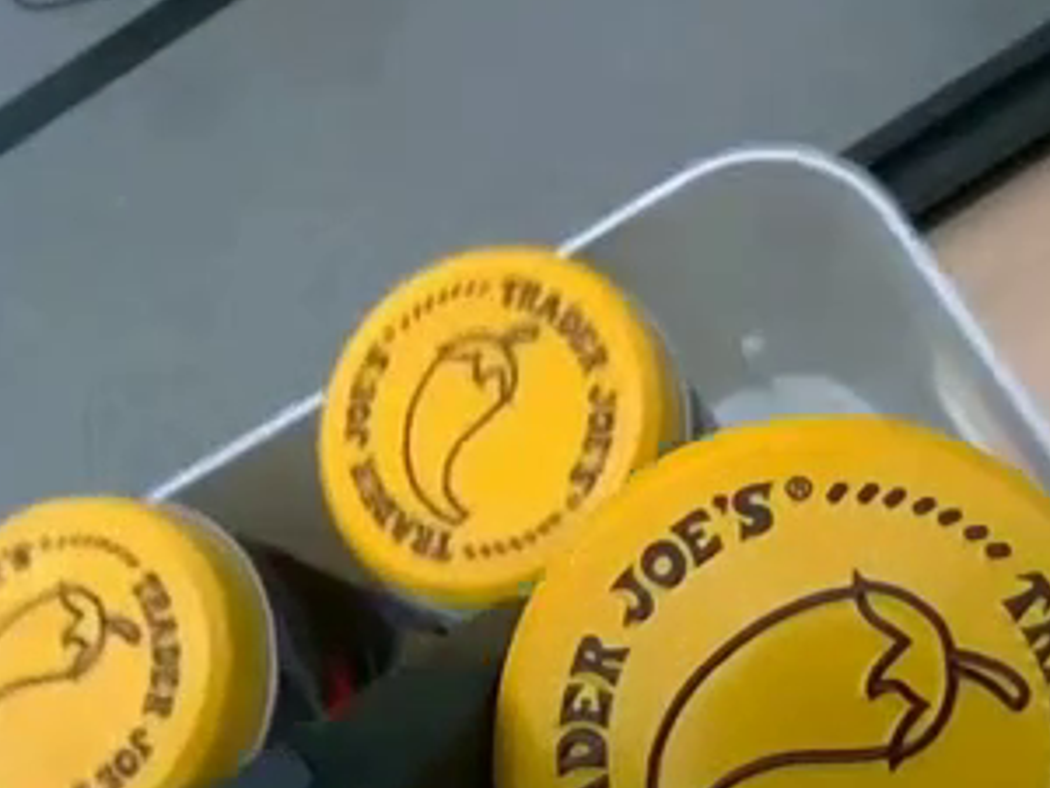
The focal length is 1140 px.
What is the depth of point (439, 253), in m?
1.274
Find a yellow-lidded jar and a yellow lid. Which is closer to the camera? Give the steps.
Yellow-lidded jar: pixel (502, 404), depth ≈ 14.4 cm
Yellow lid: pixel (838, 754), depth ≈ 7.5 cm
Comparison: 7.5 < 14.4
Answer: yellow lid
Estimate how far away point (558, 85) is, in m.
1.304
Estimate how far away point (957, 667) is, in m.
0.075
